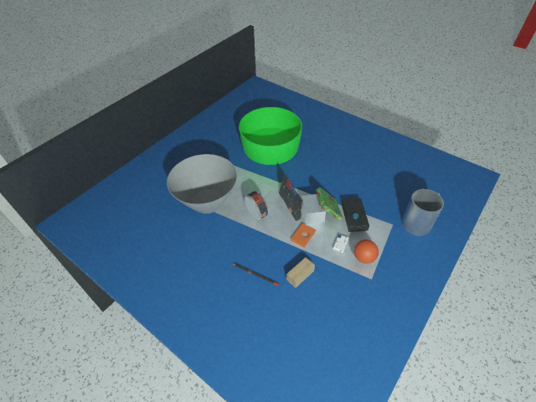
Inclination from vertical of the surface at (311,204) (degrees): 90
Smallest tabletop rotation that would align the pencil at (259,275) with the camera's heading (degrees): 61
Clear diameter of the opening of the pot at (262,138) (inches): 8.5
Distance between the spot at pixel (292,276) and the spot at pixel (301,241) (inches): 5.2
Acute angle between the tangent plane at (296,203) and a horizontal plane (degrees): 79
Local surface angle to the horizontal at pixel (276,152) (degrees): 86
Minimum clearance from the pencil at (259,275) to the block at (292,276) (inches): 1.0
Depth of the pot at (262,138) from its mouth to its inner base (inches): 3.4
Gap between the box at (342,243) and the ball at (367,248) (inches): 1.2
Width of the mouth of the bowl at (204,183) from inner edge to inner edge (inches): 8.1
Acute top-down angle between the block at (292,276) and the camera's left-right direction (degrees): 43
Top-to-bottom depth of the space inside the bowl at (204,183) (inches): 4.1
